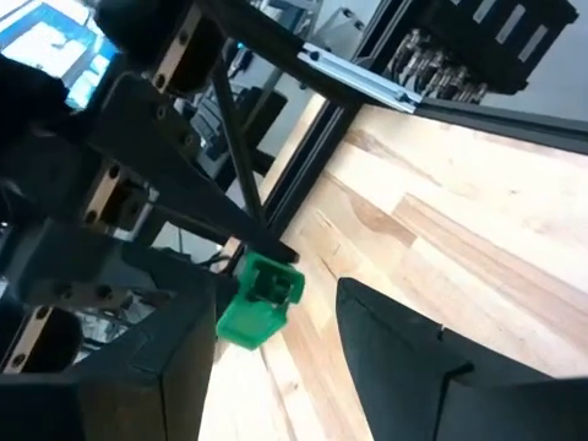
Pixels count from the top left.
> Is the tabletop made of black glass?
No, it looks like light wood.
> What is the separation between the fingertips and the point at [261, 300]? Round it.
around 2cm
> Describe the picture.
A close view over a light wooden tabletop shows dark gripper fingers at the bottom, black robotic arm parts holding a small green object on the left, and a black frame with cables behind.
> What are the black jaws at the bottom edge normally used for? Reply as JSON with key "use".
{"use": "gripping and holding objects"}
